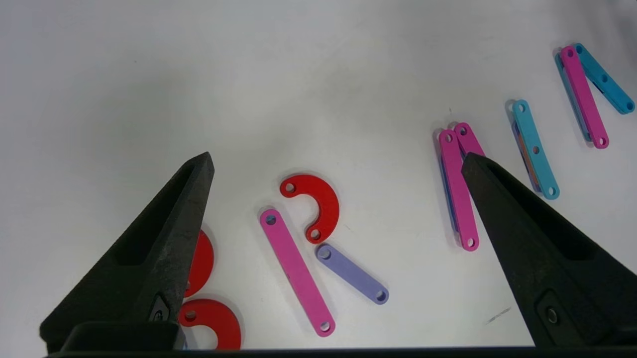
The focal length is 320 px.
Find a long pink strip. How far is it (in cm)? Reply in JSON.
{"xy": [450, 147], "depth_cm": 33.6}
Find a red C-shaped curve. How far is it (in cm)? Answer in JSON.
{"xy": [304, 183], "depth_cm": 30.8}
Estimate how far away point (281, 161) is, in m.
0.308
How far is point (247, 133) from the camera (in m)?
0.303
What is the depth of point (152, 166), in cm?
28.4
